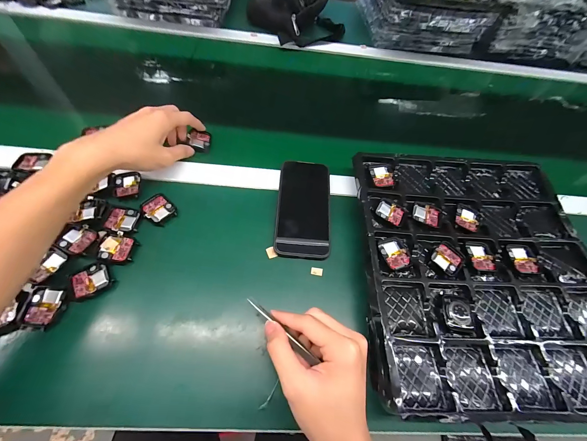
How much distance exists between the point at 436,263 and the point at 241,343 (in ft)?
0.843

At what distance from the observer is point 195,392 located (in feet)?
0.895

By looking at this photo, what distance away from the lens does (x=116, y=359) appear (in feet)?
0.914

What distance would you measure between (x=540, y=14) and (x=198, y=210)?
921 mm

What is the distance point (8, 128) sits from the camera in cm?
70.0

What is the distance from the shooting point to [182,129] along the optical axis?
1.381ft

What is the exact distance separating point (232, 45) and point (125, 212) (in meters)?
0.636

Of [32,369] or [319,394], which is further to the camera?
[32,369]

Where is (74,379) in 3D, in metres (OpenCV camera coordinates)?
(-0.230, 0.167, 0.267)

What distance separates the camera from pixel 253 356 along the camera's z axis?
28.8 centimetres

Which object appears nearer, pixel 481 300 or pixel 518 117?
pixel 481 300

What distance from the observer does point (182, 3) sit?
0.594 m

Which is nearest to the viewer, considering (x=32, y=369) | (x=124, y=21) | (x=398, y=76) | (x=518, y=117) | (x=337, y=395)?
(x=337, y=395)

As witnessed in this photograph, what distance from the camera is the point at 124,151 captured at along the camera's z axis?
1.002 ft

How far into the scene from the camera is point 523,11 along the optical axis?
0.624 meters

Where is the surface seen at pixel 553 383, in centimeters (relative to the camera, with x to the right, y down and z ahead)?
(27.9, 17.5, 27.3)

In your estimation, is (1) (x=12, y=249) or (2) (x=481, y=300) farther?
(2) (x=481, y=300)

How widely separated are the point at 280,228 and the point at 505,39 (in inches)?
32.17

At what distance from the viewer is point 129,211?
352 mm

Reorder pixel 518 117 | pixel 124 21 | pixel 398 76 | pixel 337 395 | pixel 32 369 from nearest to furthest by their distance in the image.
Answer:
1. pixel 337 395
2. pixel 32 369
3. pixel 124 21
4. pixel 398 76
5. pixel 518 117

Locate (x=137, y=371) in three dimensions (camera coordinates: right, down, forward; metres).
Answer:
(-0.169, 0.164, 0.276)

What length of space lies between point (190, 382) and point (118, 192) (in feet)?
0.891

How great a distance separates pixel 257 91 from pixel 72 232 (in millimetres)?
721
